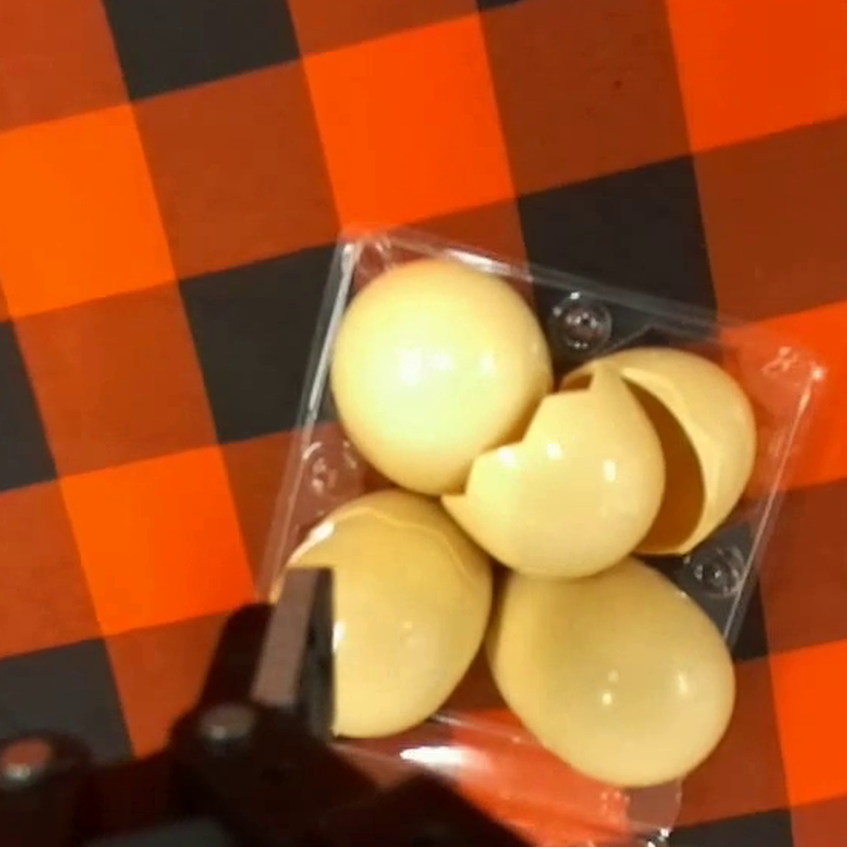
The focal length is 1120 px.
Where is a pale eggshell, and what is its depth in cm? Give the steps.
Location: (414, 570)
Endpoints: (369, 496), (431, 712)
Apparent size = sqrt((431 - 369)^2 + (712 - 496)^2) = 225 px
Actual size ≈ 4.7 cm
Distance from the camera = focal length * actual size / apparent size = 1120 * 4.7 / 225 = 23.4 cm
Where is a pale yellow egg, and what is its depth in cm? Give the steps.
Location: (693, 398)
Endpoints: (636, 349), (716, 526)
Apparent size = sqrt((716 - 636)^2 + (526 - 349)^2) = 194 px
Actual size ≈ 3.9 cm
Distance from the camera = focal length * actual size / apparent size = 1120 * 3.9 / 194 = 22.5 cm
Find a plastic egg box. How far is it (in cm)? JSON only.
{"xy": [475, 746], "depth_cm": 28.0}
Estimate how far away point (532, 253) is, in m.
0.258
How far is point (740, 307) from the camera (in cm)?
25.8
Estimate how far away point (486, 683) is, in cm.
27.6
